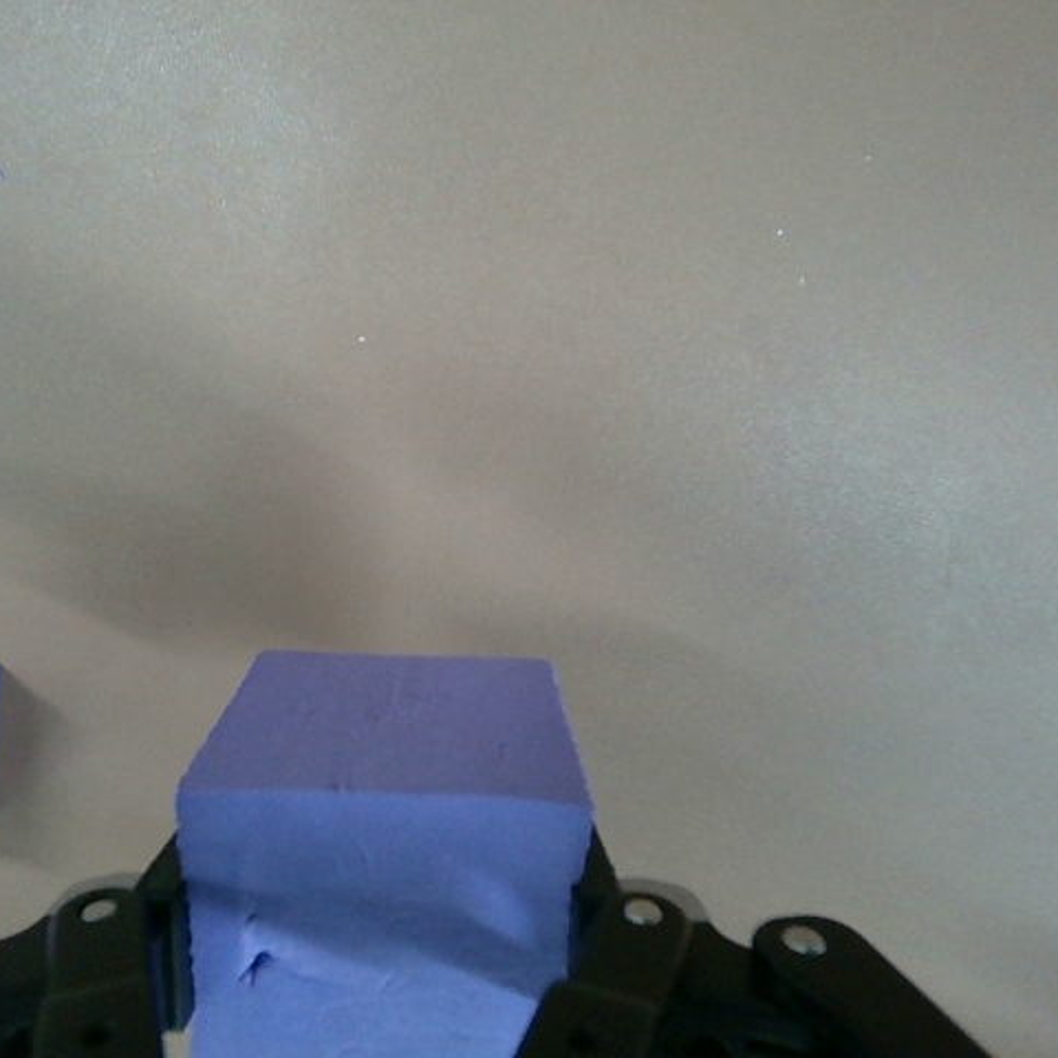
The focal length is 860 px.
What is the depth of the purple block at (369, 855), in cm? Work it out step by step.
Real size ≈ 5.7 cm
Endpoints: (181, 855), (585, 855)
Size in pixels = 585 - 181 = 404 px
Distance from the camera = focal length * real size / size in pixels = 860 * 5.7 / 404 = 12.1 cm
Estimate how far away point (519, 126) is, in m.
0.226
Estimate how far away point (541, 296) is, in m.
0.239
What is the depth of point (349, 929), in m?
0.121
